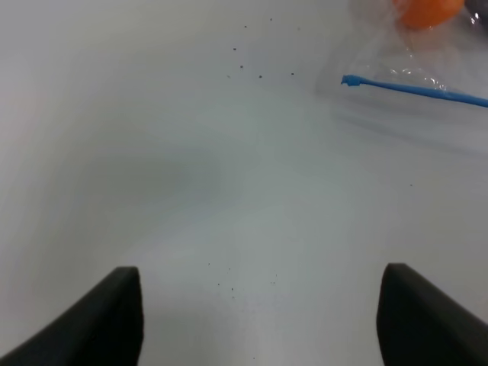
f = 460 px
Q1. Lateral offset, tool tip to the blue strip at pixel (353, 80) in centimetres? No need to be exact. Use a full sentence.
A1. Centering the tool tip on the blue strip at pixel (353, 80) calls for a sideways translation of 11 centimetres right.

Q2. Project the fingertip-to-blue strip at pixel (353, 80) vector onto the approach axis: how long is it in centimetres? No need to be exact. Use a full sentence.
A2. The fingertips would draw even with the blue strip at pixel (353, 80) after a forward move of 40 centimetres.

